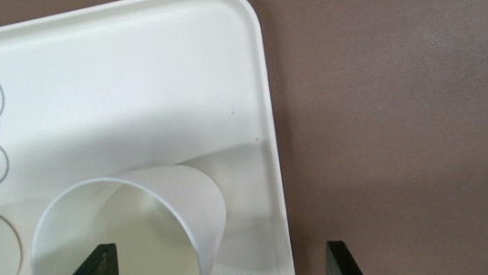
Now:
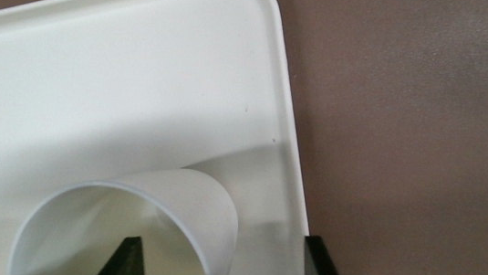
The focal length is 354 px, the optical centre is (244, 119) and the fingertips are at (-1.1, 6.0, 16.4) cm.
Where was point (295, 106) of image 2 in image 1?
[275, 109]
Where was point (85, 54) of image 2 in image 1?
[87, 63]
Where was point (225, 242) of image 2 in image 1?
[215, 231]
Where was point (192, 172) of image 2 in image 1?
[185, 168]
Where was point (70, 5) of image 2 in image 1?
[73, 20]
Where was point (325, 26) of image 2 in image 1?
[301, 38]
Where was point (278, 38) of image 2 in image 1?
[259, 51]
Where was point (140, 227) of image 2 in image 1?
[141, 215]
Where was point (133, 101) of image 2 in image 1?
[132, 106]
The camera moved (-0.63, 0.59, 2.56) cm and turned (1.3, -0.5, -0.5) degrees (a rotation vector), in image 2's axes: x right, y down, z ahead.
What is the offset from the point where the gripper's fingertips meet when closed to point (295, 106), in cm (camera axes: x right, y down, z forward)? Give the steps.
Match in image 1: (275, 109)
Lens distortion: small
With the camera's turn undone = (275, 109) rotated by (-1.3, 0.5, 0.5) degrees = (278, 117)
Shift in x = 278 - 295 = -17 px
Pixels from centre = 278 - 244 = 34 px
Depth = (focal length · move right - pixels from centre · move ahead) / shift = (354 · (-0.63) - 34 · 2.56) / (-17) = (-223.02 - 87.04) / (-17) = -310.06 / (-17) = 18.2 cm
Right of the camera = (x - centre x) · depth / focal length = (295 - 244) · 18.2 / 354 = 2.6 cm
Down from the camera = (y - centre y) · depth / focal length = (106 - 119) · 18.2 / 354 = -0.7 cm
From the fingertips = (right, down, depth) - fingertips = (2.6, -0.7, 18.2) - (-1.1, 6.0, 16.4) = (3.7, -6.7, 1.8) cm
Between the fingers? no
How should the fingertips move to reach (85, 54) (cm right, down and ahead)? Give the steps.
Match in image 1: (87, 63)
Lens distortion: small
With the camera's turn undone = (87, 63) rotated by (-1.3, 0.5, 0.5) degrees = (92, 70)
Shift in y = 70 - 54 = 16 px
Pixels from centre = 70 - 119 = -49 px
Depth = (focal length · move down - pixels from centre · move ahead) / shift = (354 · 0.59 - (-49) · 2.56) / 16 = (208.86 - (-125.44)) / 16 = 334.3 / 16 = 20.9 cm
Right of the camera = (x - centre x) · depth / focal length = (85 - 244) · 20.9 / 354 = -9.4 cm
Down from the camera = (y - centre y) · depth / focal length = (54 - 119) · 20.9 / 354 = -3.8 cm
From the fingertips = (right, down, depth) - fingertips = (-9.4, -3.8, 20.9) - (-1.1, 6.0, 16.4) = (-8.3, -9.8, 4.5) cm
Between the fingers? no
